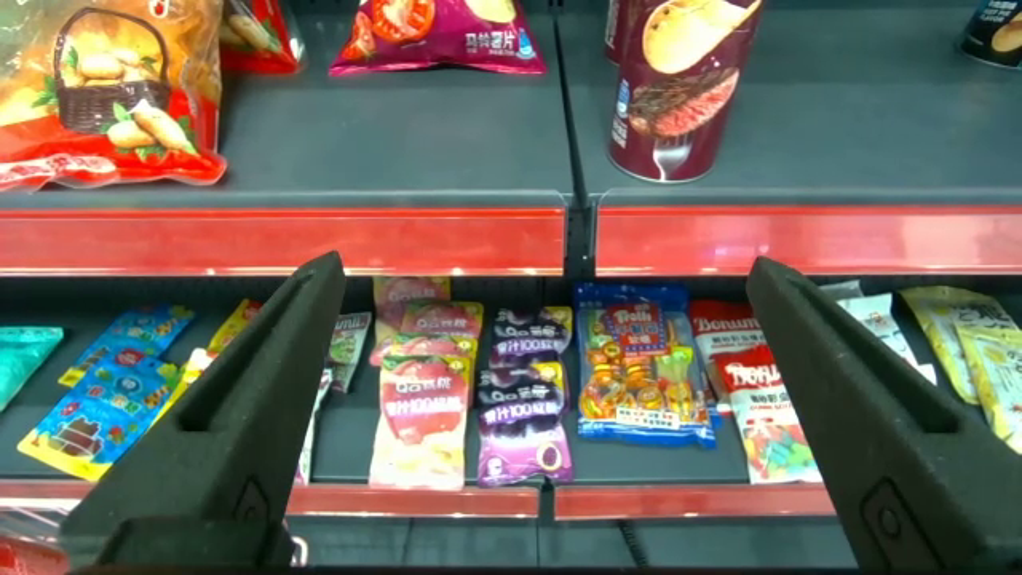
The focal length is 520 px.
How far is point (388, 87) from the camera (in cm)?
39.6
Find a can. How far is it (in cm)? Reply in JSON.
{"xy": [687, 40], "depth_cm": 24.9}
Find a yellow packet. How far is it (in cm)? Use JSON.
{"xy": [949, 309], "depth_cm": 75.5}
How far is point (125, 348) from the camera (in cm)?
71.5
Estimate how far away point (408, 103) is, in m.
0.376
